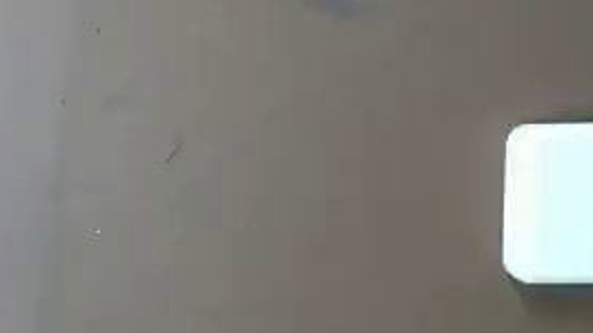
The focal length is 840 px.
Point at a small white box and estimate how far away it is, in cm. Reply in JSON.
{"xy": [565, 168], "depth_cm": 55.8}
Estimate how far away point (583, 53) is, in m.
0.578
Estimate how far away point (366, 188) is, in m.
0.596
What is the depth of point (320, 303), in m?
0.609
